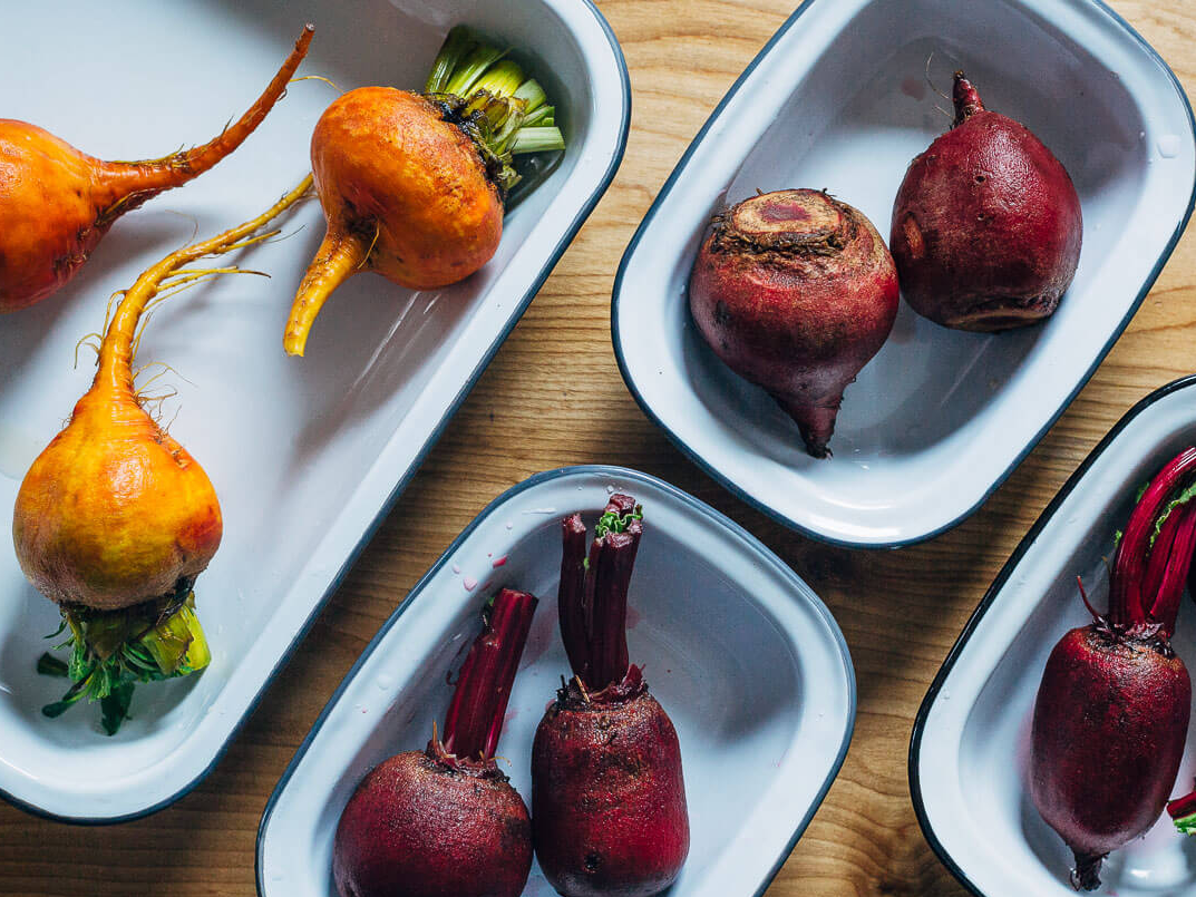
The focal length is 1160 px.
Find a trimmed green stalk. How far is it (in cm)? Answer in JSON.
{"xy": [127, 653], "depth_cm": 37.0}
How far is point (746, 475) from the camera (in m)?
0.37
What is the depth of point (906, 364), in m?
0.41
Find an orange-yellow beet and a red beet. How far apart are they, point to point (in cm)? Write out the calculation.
Orange-yellow beet: at (38, 200), depth ≈ 36.4 cm
Red beet: at (1121, 680), depth ≈ 37.1 cm
Offset across the image ≈ 37.5 cm
Depth offset = 37.1 - 36.4 = 0.7 cm
Total distance = sqrt(offset across the image^2 + depth offset^2) = sqrt(37.5^2 + 0.7^2) = 37.5 cm
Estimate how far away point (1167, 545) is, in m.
0.38
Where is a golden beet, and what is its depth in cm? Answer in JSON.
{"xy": [127, 508], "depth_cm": 35.2}
